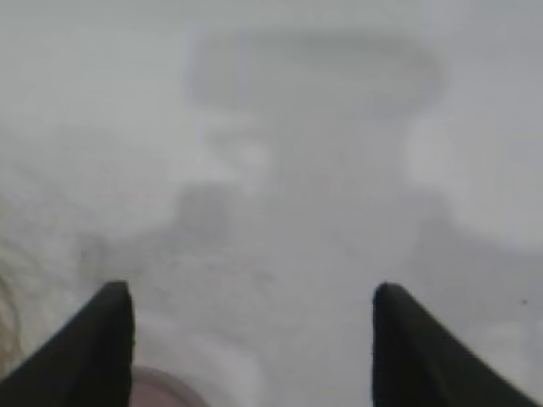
From the lens, the spot at x=93, y=320 is about 10.4 centimetres away.
Between the spot at x=254, y=116 and the spot at x=405, y=386, the nearer to the camera turns out to be the spot at x=405, y=386.
Judging by eye, the spot at x=398, y=251 is 23.0 centimetres from the camera.
In this image, the depth of the spot at x=179, y=150 is roughly 23.4 centimetres.
From the spot at x=398, y=251 to the spot at x=405, y=386 it is 12.9 centimetres.
Measured from the camera, the spot at x=136, y=301 is 23.7 centimetres away.
Along the camera's viewing axis, the spot at x=44, y=8 is 23.5 centimetres out.
